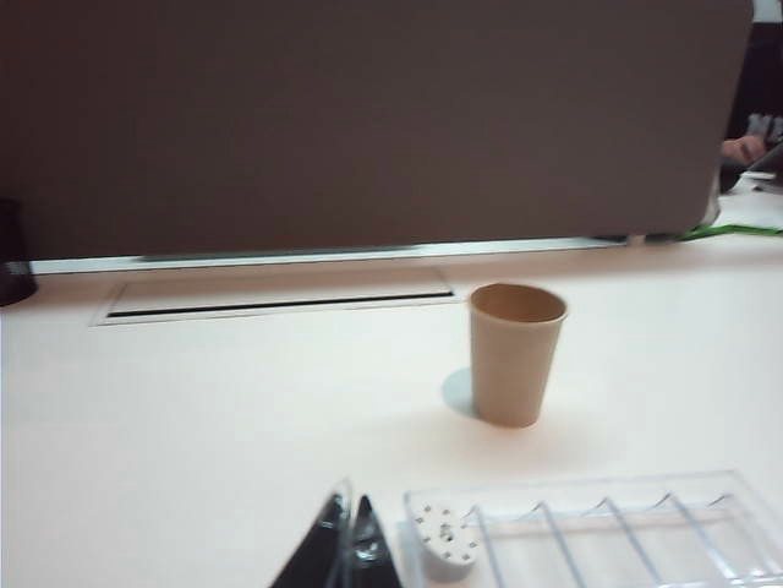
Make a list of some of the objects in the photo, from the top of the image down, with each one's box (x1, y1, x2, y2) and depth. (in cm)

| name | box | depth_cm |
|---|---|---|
| dark gray partition panel | [0, 0, 751, 258] | 62.1 |
| black cylindrical object | [0, 197, 37, 306] | 61.3 |
| green cable | [678, 224, 783, 241] | 86.9 |
| brown paper cup | [470, 283, 566, 428] | 37.1 |
| clear plastic tray | [404, 473, 783, 588] | 32.8 |

